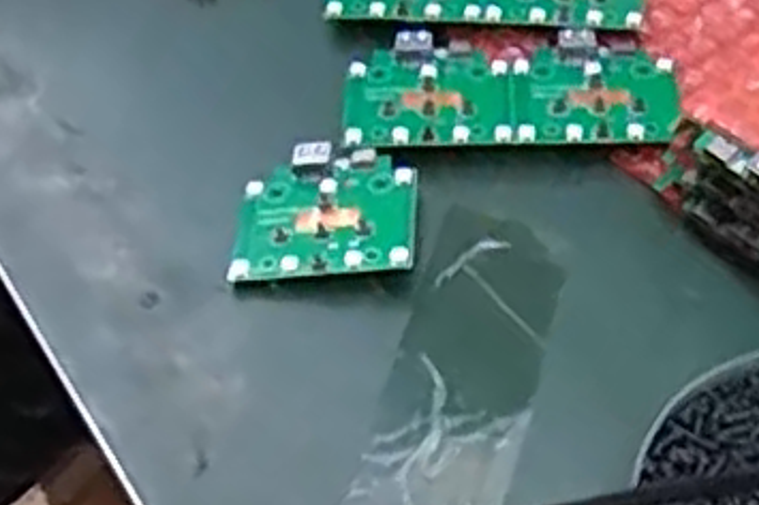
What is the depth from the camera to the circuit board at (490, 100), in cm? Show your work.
Opposite edges: (342, 102), (680, 98)
Physical span parallel to the image plane ≈ 12.0 cm
Span in the image = √((680 - 342)² + (102 - 98)²) = 338 px
Focal length ≈ 1240 px
Distance from the camera = focal length × physical span / span in the image = 1240 × 12.0 / 338 = 44.0 cm
